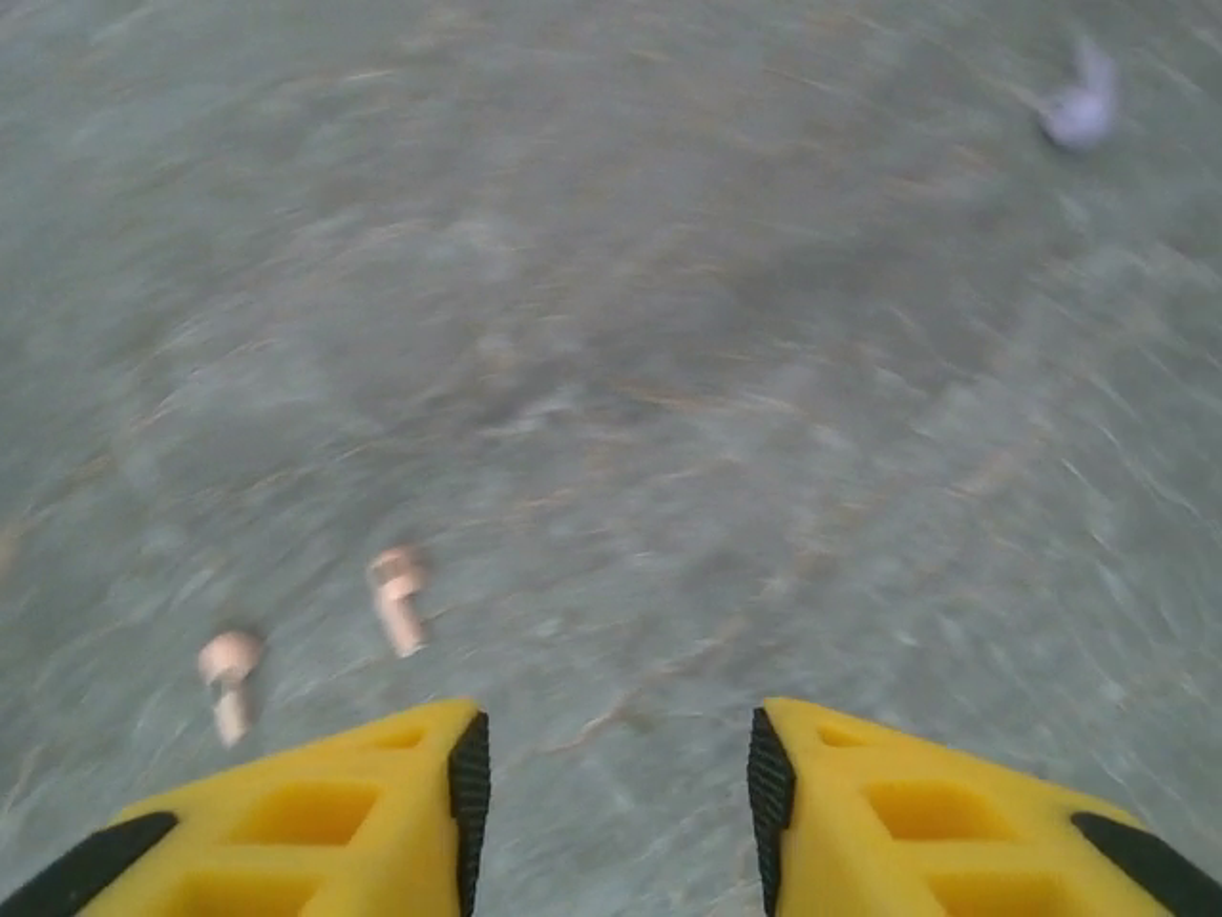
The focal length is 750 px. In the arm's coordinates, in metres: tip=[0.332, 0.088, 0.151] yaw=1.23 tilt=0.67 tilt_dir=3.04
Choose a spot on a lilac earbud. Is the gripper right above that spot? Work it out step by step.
Lilac earbud: pixel (1079, 115)
Where the gripper would land: (704, 653)
Gap right in the image ≈ 0.124 m
Gap up in the image ≈ 0.168 m
Image right, in the arm's axes = (cos(yaw), sin(yaw)) = (cos(1.23), sin(1.23)) = (0.334, 0.942)
Image up, in the arm's axes = (-sin(yaw), cos(yaw)) = (-0.942, 0.334)
Move = gap right × image right + gap up × image up = 0.124 × (0.334, 0.942) + 0.168 × (-0.942, 0.334) = (-0.117, 0.173) m
Goal = tip + move = (0.332, 0.088) + (-0.117, 0.173) = (0.215, 0.261) m
Length of the move = √((-0.117)² + 0.173²) = 0.209 m
Lined up (within 0.02 m)? 0.209 ≥ 0.02, so no
